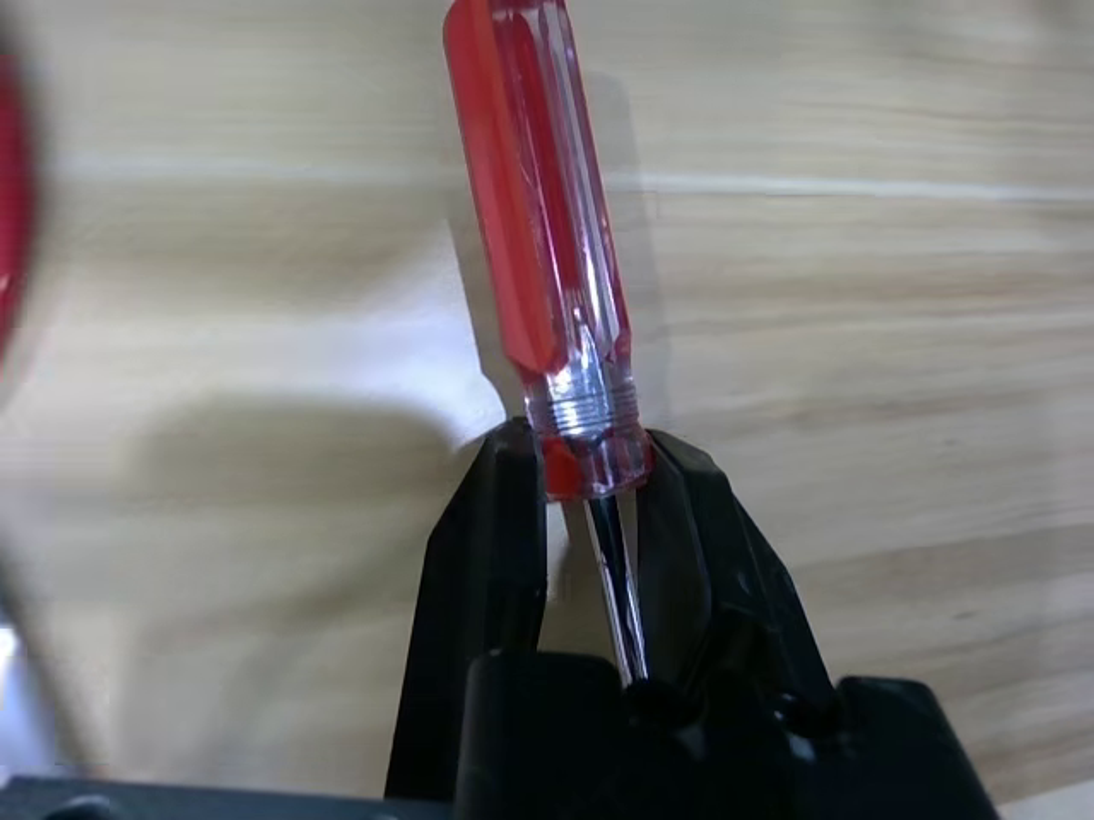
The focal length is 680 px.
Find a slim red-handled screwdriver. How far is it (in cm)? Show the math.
Position in the image: (537, 188)
Edges: (504, 349), (628, 324)
Span in pixels = √((628 - 504)² + (349 - 324)²) = 126 px
Actual span ≈ 2.0 cm
Depth = focal length · actual span / span in pixels = 680 · 2.0 / 126 = 10.8 cm
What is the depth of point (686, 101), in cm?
14.4
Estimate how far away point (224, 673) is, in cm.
11.6
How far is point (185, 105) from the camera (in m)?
0.127
